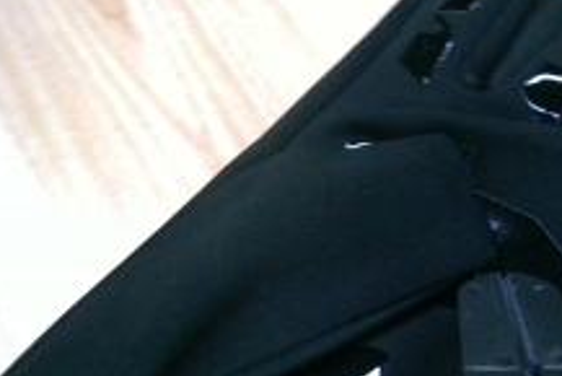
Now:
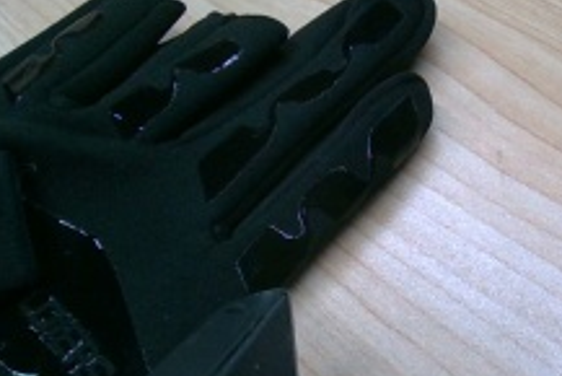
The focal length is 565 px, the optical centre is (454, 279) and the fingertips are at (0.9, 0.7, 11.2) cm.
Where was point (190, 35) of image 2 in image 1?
[555, 7]
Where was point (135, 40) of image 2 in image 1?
[514, 13]
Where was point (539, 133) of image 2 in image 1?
out of view
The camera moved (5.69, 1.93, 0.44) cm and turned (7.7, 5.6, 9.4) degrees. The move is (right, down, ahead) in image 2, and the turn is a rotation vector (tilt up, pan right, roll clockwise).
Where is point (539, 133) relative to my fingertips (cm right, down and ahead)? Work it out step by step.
In image 1: out of view, so can't triangulate
Depth ≈ 13.5 cm
Right of the camera = (x − centre x) × depth / focal length = (539 − 454) × 13.5 / 565 = 2.0 cm
Down from the camera = (y − centre y) × depth / focal length = (133 − 279) × 13.5 / 565 = -3.5 cm
Offset = (right, down, depth) − fingertips = (2.0, -3.5, 13.5) − (0.9, 0.7, 11.2) = (1.1, -4.2, 2.3) cm
Between the fingers? no
